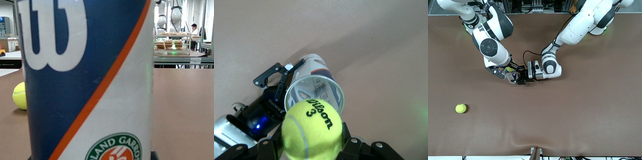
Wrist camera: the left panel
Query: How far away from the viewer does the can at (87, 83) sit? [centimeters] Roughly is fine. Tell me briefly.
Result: Seen from the camera, the can at (87, 83) lies at a depth of 10 centimeters.
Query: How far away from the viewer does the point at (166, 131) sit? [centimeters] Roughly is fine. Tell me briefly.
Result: Seen from the camera, the point at (166, 131) lies at a depth of 40 centimeters.
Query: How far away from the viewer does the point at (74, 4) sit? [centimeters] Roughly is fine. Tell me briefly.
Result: Seen from the camera, the point at (74, 4) lies at a depth of 9 centimeters.
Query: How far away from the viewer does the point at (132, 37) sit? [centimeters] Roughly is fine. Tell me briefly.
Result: Seen from the camera, the point at (132, 37) lies at a depth of 10 centimeters.
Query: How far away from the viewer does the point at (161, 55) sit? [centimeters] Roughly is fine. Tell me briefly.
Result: Seen from the camera, the point at (161, 55) lies at a depth of 183 centimeters.
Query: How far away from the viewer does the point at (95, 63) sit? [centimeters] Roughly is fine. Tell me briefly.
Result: Seen from the camera, the point at (95, 63) lies at a depth of 10 centimeters.
